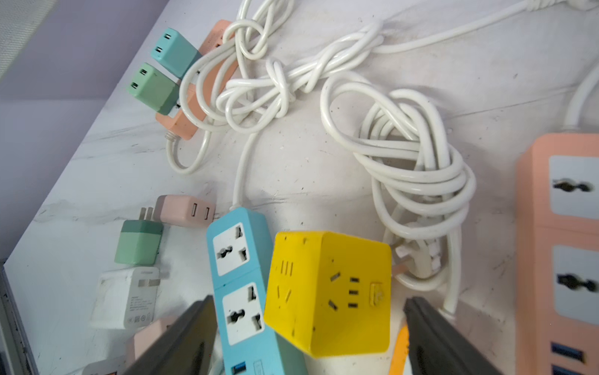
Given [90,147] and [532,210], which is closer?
[532,210]

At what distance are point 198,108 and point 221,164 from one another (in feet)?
0.28

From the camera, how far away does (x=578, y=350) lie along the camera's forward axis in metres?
0.13

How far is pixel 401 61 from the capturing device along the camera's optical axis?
0.782ft

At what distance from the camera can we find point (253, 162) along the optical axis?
0.28 m

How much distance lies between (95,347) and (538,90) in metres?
0.50

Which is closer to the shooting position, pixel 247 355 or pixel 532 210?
pixel 532 210

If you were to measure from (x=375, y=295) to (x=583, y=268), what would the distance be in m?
0.11

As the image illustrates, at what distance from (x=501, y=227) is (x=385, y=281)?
3.67 inches

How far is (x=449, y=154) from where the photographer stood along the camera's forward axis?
175mm

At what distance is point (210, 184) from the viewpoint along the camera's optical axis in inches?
11.91

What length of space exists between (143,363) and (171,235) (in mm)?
262

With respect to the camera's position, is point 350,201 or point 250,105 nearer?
point 350,201

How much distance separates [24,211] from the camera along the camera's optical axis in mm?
514

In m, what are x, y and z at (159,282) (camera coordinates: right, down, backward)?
(-0.154, 0.097, -0.287)

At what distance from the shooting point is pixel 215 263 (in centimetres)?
23.0

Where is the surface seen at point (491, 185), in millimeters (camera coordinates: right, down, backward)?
(142, -2, -181)

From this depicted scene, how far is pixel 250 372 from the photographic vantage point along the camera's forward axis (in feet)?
0.62

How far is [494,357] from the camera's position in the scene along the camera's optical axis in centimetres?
15.9

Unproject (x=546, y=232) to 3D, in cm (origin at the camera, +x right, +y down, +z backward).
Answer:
(14.0, 2.4, -13.9)

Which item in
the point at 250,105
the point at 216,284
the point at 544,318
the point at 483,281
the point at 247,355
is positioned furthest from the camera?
the point at 250,105

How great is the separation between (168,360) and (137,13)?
2.221 feet

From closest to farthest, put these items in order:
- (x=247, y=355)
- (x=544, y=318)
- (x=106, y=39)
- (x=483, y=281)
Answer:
(x=544, y=318) → (x=483, y=281) → (x=247, y=355) → (x=106, y=39)
